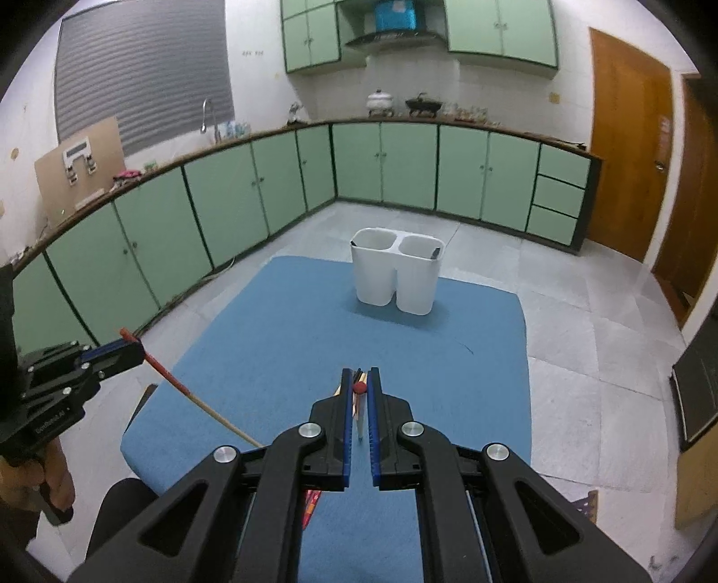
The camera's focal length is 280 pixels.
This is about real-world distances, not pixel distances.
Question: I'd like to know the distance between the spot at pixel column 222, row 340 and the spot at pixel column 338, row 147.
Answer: Roughly 2.20 meters.

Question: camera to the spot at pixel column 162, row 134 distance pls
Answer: Maybe 1.27 meters.

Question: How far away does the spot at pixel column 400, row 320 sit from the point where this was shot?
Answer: It's roughly 0.48 meters from the lens.

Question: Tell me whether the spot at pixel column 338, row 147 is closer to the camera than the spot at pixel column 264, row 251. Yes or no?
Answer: No.

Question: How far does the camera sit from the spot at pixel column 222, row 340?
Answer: The camera is 0.47 meters from the spot at pixel column 222, row 340.

